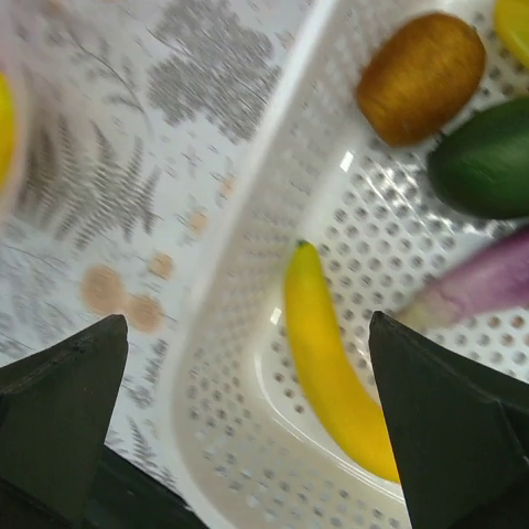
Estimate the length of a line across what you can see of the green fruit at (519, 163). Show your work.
Actual span ≈ 5.4 cm
Opposite edges: (510, 102), (528, 215)
Span in the image = √((528 − 510)² + (215 − 102)²) = 114 px
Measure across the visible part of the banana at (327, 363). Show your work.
Actual span ≈ 12.6 cm
Opposite edges: (288, 266), (371, 472)
Span in the image = √((371 − 288)² + (472 − 266)²) = 222 px
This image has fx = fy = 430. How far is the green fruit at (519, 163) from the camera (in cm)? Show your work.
Distance from the camera = focal length × actual span ÷ span in the image = 430 × 5.4 ÷ 114 = 20.4 cm
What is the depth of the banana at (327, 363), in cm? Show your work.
Distance from the camera = focal length × actual span ÷ span in the image = 430 × 12.6 ÷ 222 = 24.4 cm
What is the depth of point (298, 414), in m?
0.288
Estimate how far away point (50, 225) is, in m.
0.347
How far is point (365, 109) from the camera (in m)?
0.230
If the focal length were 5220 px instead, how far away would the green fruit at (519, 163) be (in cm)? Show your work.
Distance from the camera = focal length × actual span ÷ span in the image = 5220 × 5.4 ÷ 114 = 247.3 cm
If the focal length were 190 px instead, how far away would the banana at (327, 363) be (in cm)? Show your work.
Distance from the camera = focal length × actual span ÷ span in the image = 190 × 12.6 ÷ 222 = 10.8 cm
